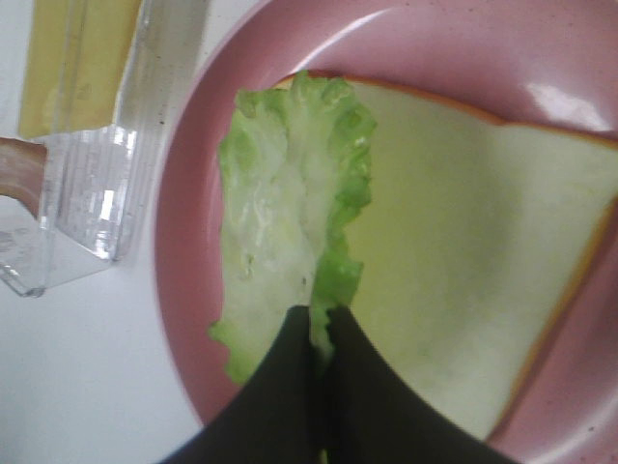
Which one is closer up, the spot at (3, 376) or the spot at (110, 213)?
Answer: the spot at (110, 213)
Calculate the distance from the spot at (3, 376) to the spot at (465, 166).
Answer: ~15.2 inches
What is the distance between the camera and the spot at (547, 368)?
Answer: ~6.1 inches
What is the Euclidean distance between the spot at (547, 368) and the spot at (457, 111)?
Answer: ~3.4 inches
